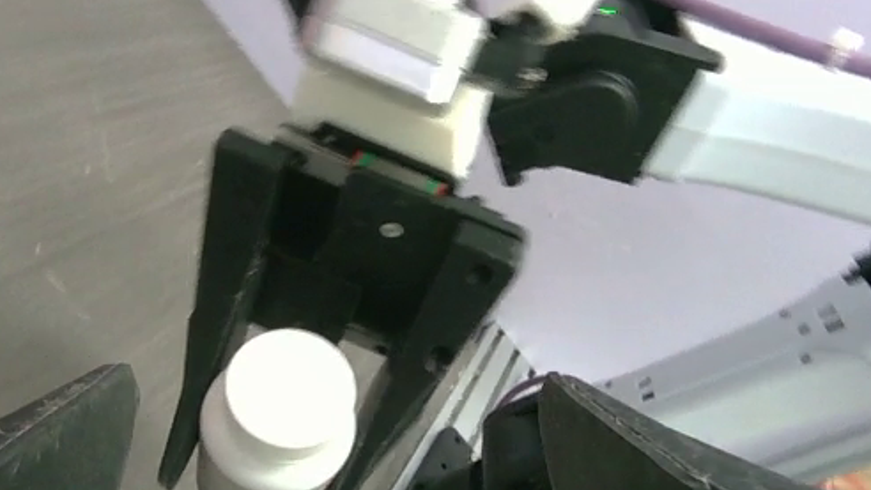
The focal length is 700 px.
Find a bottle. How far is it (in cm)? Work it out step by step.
Location: (280, 407)
Edge pixels: (210, 387), (335, 473)
Size in the image = sqrt((335 - 210)**2 + (473 - 387)**2) = 152 px
Physical size ~ 4.7 cm
Distance = focal length * physical size / size in the image = 700 * 4.7 / 152 = 21.6 cm
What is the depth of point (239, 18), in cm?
76.8
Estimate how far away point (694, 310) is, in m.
0.708
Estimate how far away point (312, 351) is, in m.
0.217
